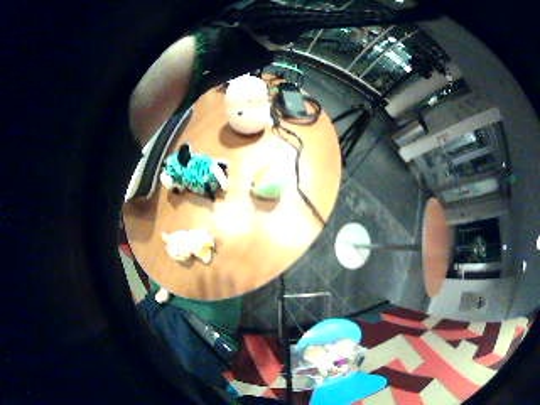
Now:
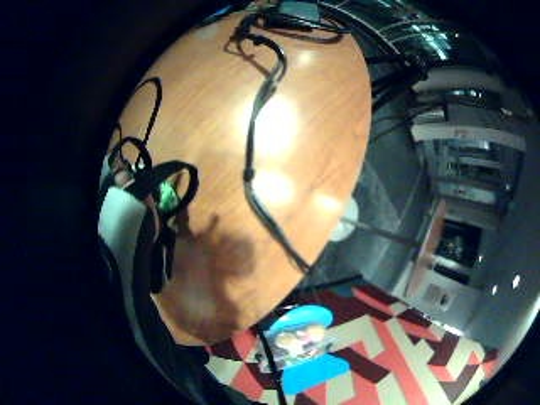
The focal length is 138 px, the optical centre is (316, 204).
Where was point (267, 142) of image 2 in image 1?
[297, 177]
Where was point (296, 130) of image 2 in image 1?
[306, 172]
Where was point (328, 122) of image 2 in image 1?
[318, 166]
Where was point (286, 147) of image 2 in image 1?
[304, 178]
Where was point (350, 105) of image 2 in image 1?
[327, 156]
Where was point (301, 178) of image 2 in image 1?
[311, 189]
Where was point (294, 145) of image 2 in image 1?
[307, 177]
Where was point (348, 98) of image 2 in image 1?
[325, 153]
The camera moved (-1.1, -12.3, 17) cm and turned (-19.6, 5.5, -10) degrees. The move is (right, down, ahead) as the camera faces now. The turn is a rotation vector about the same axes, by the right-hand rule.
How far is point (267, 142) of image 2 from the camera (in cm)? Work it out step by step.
Same point in image 1: (297, 177)
Lens distortion: too large to triangulate
Depth: about 10.8 cm
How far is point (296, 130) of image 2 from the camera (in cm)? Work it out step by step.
Same point in image 1: (306, 172)
Lens distortion: too large to triangulate
Depth: about 11.7 cm
